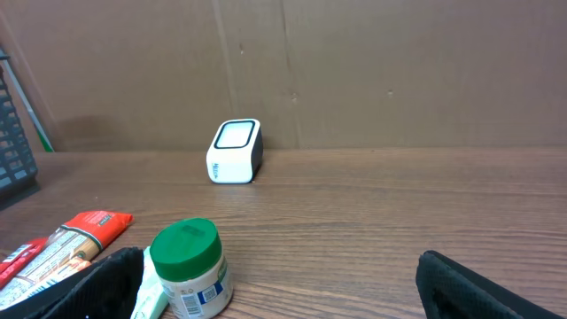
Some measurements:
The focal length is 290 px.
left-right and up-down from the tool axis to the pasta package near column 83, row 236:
27.6 cm left / 19.2 cm down
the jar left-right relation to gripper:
Left
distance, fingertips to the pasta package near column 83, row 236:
41.4 cm
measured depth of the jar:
26.8 cm
